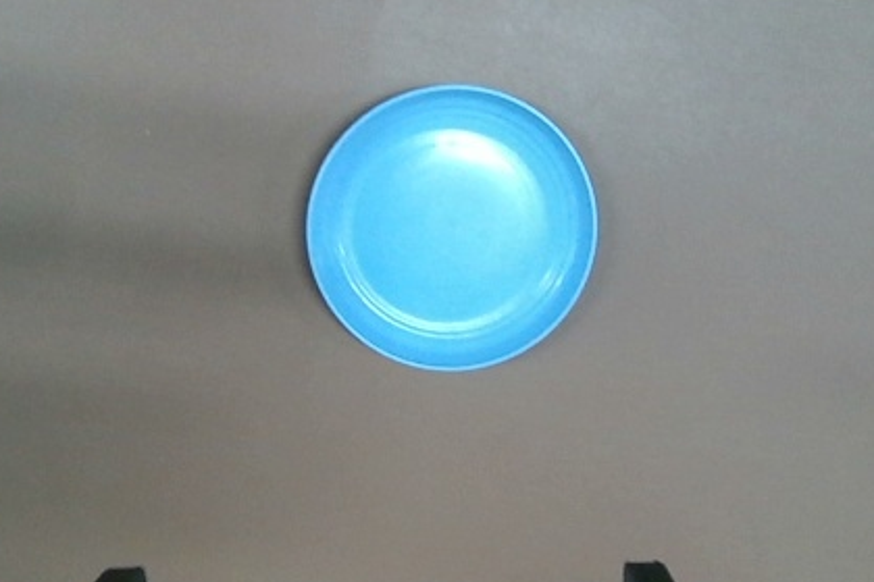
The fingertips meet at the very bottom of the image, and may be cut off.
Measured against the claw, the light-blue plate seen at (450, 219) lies right.
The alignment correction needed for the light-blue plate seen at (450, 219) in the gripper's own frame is 2 centimeters right and 6 centimeters up.
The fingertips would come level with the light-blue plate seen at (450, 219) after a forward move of 40 centimeters.
